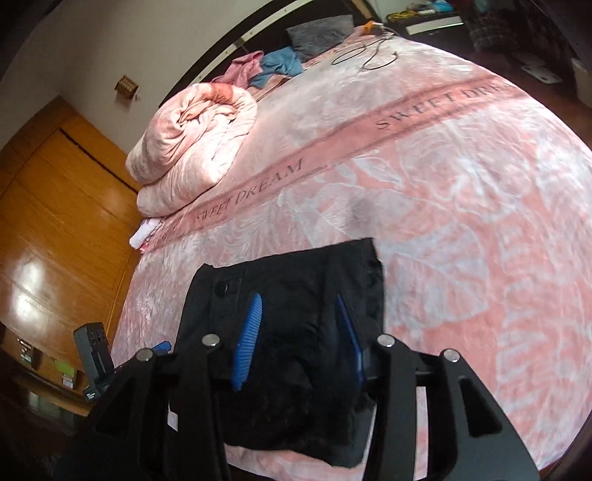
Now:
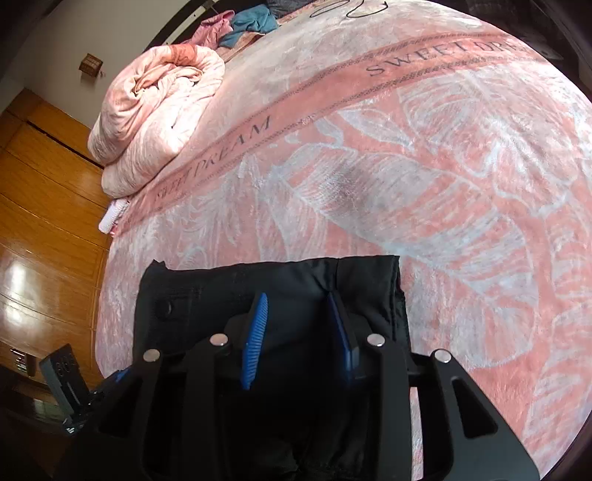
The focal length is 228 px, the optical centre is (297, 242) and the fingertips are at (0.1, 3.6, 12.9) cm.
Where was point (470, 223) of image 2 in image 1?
[437, 230]
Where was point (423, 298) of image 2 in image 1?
[405, 277]
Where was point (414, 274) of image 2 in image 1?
[398, 263]
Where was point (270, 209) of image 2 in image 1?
[303, 228]
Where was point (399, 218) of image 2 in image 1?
[390, 230]
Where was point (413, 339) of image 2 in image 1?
[397, 303]
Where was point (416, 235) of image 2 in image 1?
[400, 240]
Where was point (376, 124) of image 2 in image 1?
[379, 168]
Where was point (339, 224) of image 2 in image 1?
[352, 236]
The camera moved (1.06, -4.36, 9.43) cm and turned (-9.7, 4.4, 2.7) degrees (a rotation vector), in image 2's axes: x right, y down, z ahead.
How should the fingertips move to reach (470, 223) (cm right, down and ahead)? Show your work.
Match in image 1: (437, 230)
Lens distortion: too large to triangulate
Depth ≈ 12.9 cm
Right of the camera ≈ 12.5 cm
Down from the camera ≈ -1.4 cm
From the fingertips = (right, down, depth) - fingertips = (12.5, -1.4, 12.9) - (0.1, 3.6, 12.9) = (12.4, -5.0, 0.0) cm
Would the fingertips close on that exact spot? no
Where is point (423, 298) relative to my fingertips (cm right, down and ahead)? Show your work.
Match in image 1: (405, 277)
Lens distortion: large, but it has little effect on this depth
With the camera's turn undone = (405, 277) rotated by (9.7, -4.4, -2.7) degrees = (384, 233)
Shift in y = 233 - 298 = -65 px
Pixels from centre = 233 - 242 = -9 px
Depth = (focal length × move down - pixels from centre × move ahead) / shift = (228 × (-4.36) - (-9) × 9.43) / (-65) = (-994.08 - (-84.87)) / (-65) = -909.21 / (-65) = 14.0 cm
Right of the camera ≈ 9.0 cm
Down from the camera ≈ 4.0 cm
From the fingertips = (right, down, depth) - fingertips = (9.0, 4.0, 14.0) - (0.1, 3.6, 12.9) = (8.9, 0.4, 1.1) cm
Would the fingertips close on that exact spot? no
